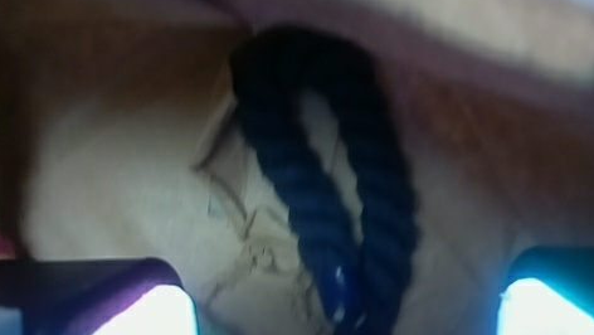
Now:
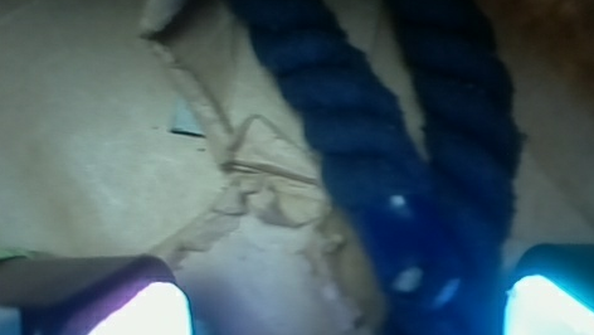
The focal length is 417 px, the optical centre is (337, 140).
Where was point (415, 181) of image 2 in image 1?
[350, 257]
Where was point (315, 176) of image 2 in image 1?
[295, 245]
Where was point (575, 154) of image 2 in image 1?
[464, 229]
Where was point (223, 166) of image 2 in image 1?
[241, 238]
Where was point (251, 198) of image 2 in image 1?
[258, 257]
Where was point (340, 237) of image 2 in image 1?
[309, 283]
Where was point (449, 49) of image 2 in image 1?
[377, 171]
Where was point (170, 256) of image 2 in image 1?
[210, 292]
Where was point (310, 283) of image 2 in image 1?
[293, 309]
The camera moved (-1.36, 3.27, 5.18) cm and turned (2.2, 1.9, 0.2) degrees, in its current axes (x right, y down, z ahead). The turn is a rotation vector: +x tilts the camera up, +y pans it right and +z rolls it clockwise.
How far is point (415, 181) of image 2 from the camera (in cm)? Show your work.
Same point in image 1: (350, 257)
Lens distortion: small
Corrected for the turn = (350, 257) rotated by (-2.2, -1.9, -0.2) degrees = (337, 274)
Disparity in y = 274 - 181 = 93 px
Pixels from centre = 274 - 140 = 134 px
Depth = (focal length * move down - pixels from centre * move ahead) / disparity = (417 * 3.27 - 134 * 5.18) / 93 = (1363.59 - 694.12) / 93 = 669.47 / 93 = 7.2 cm
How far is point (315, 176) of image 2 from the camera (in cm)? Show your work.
Same point in image 1: (295, 245)
Lens distortion: small
Corrected for the turn = (295, 245) rotated by (-2.2, -1.9, -0.2) degrees = (281, 263)
Disparity in y = 263 - 176 = 87 px
Pixels from centre = 263 - 140 = 123 px
Depth = (focal length * move down - pixels from centre * move ahead) / disparity = (417 * 3.27 - 123 * 5.18) / 87 = (1363.59 - 637.14) / 87 = 726.45 / 87 = 8.3 cm
